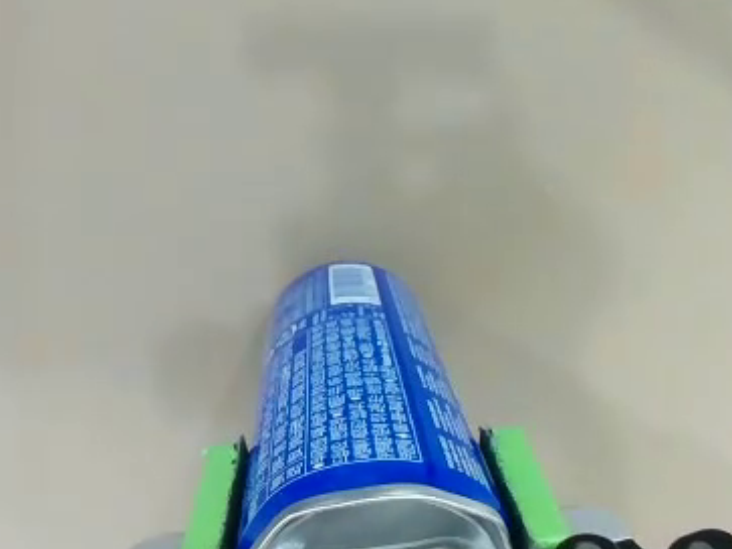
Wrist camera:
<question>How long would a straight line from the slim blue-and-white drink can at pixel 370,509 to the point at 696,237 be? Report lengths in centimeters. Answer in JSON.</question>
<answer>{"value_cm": 18.6}</answer>
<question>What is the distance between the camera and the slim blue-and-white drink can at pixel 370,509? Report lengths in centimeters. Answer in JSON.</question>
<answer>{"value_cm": 10.6}</answer>
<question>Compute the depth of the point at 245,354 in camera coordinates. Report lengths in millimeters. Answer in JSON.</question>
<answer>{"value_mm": 246}</answer>
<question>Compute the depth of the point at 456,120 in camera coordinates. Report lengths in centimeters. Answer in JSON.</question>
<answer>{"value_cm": 23.6}</answer>
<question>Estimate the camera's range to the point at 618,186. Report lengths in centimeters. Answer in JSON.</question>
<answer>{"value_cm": 24.0}</answer>
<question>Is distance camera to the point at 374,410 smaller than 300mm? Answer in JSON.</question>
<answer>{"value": true}</answer>
